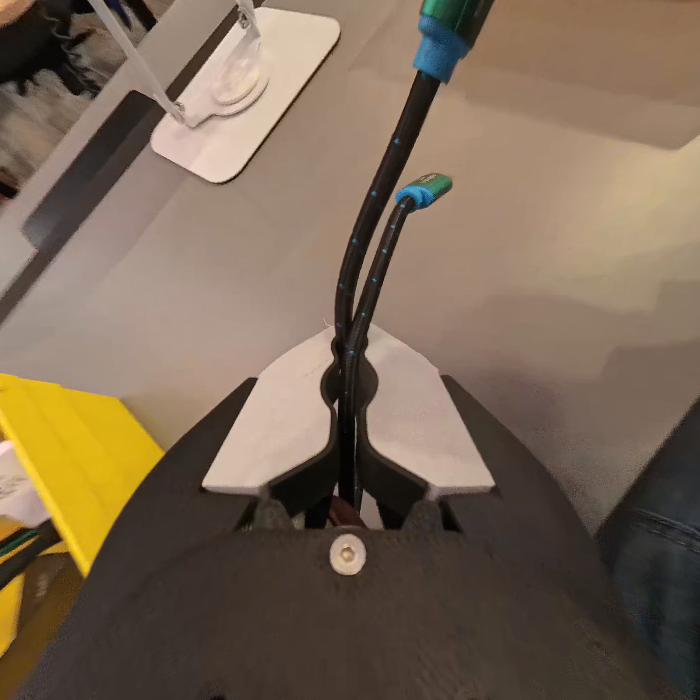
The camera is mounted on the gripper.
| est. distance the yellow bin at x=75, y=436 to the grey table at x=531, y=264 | 336 mm. |
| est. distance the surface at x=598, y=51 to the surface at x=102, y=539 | 466 mm. |
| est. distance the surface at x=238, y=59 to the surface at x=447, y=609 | 506 mm. |
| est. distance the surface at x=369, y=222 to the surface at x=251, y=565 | 86 mm. |
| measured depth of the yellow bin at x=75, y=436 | 201 mm. |
